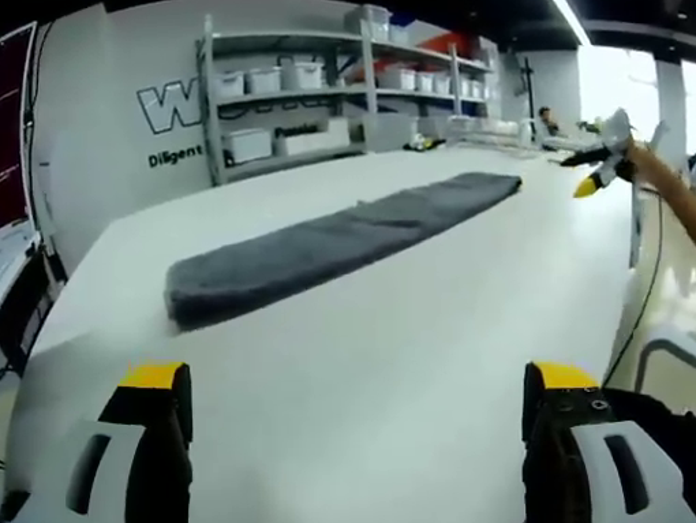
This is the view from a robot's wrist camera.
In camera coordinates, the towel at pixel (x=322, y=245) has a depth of 37 centimetres.
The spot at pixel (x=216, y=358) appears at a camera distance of 22 centimetres.
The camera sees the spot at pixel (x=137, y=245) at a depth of 51 centimetres.
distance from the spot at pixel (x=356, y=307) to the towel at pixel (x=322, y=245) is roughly 13 centimetres
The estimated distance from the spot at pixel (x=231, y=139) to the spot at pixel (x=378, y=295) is 231 centimetres.
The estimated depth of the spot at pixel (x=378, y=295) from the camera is 28 centimetres.
